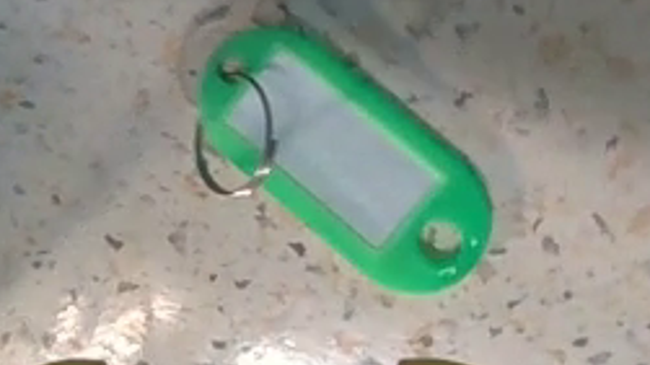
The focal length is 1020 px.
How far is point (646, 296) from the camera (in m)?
0.14
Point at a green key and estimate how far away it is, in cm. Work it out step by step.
Pixel: (348, 161)
Opposite edges: (203, 80), (487, 240)
Size in the image = √((487 - 203)² + (240 - 80)²) = 326 px
True size ≈ 4.7 cm
Distance from the camera = focal length × true size / size in the image = 1020 × 4.7 / 326 = 14.7 cm
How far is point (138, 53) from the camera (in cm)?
16.1
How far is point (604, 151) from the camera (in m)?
0.14
